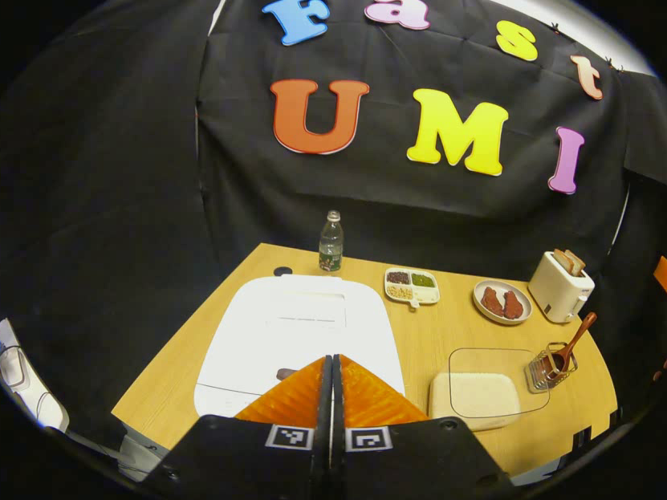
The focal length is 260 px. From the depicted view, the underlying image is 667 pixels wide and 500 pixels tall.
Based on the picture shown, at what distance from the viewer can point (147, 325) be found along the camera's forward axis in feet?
2.357

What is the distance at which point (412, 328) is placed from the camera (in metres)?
0.537

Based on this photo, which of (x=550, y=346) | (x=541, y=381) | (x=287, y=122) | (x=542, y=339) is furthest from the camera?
(x=287, y=122)

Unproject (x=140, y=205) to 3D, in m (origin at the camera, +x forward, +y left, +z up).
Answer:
(0.630, 0.610, 0.154)

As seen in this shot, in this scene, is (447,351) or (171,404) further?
(447,351)

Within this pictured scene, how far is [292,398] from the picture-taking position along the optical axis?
0.093 metres

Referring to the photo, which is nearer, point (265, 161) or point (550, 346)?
point (550, 346)

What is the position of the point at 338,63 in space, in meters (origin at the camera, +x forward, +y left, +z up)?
(0.630, -0.005, 0.693)

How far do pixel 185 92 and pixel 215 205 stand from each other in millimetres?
515

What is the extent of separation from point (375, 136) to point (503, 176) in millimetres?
471

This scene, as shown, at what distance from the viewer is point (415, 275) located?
72.9 cm

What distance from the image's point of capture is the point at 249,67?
2.120 ft

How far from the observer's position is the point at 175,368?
14.92 inches

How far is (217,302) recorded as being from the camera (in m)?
0.581

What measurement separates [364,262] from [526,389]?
2.024ft

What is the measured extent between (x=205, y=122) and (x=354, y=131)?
0.536 meters

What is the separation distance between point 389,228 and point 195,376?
756 millimetres

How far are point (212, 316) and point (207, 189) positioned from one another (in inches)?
22.98

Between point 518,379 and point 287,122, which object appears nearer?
point 518,379

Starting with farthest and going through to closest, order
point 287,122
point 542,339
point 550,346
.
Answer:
point 287,122 > point 542,339 > point 550,346

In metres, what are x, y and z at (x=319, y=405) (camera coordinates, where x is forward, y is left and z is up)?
(0.088, 0.007, -0.073)

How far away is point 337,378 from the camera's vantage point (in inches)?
4.53

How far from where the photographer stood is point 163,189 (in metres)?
0.696
